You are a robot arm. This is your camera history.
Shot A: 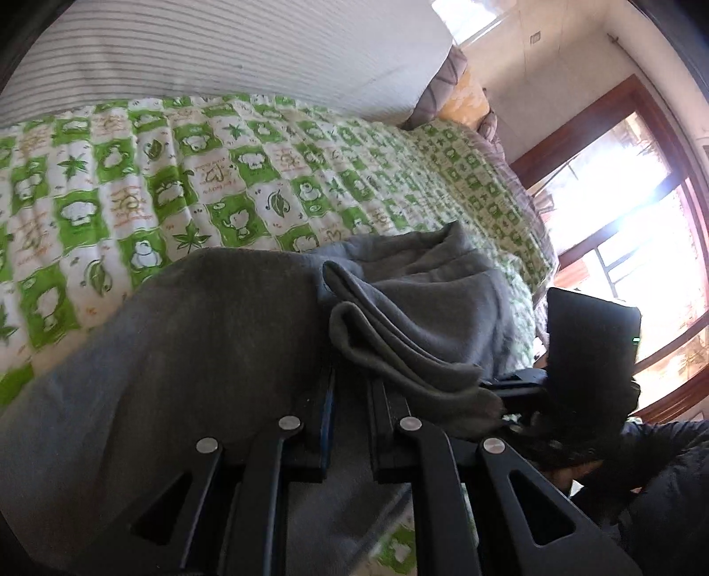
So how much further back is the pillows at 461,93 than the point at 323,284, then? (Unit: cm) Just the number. 55.3
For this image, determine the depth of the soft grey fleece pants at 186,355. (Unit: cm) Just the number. 10.8
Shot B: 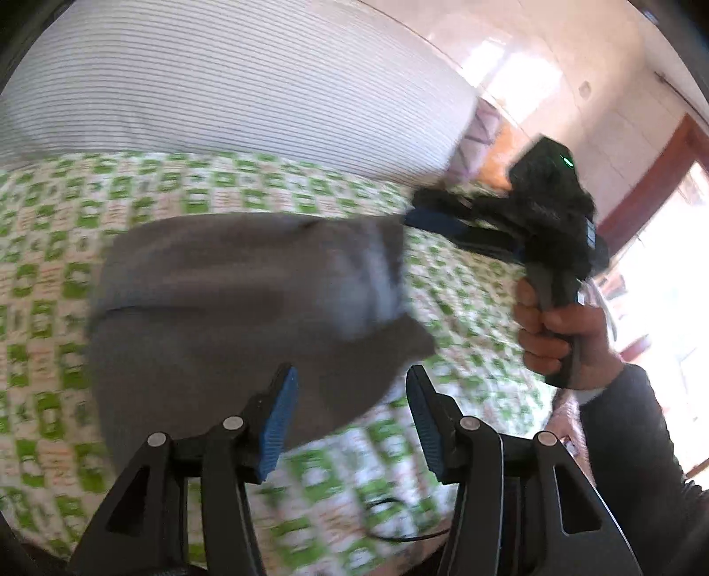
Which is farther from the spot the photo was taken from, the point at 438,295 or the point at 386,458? point at 438,295
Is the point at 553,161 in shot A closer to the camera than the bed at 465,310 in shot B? no
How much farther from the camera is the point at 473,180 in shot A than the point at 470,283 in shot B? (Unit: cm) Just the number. 16.5
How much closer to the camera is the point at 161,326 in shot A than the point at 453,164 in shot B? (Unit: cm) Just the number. 55.2
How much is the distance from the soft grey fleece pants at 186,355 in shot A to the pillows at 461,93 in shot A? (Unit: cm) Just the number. 105.4
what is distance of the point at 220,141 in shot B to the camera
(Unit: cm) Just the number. 37.5
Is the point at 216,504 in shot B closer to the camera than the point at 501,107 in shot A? yes
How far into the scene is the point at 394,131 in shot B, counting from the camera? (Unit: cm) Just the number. 51.0
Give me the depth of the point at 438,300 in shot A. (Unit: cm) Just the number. 16.0
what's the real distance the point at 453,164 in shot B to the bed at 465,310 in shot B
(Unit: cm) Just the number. 48.3
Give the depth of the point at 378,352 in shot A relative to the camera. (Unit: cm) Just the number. 11.5
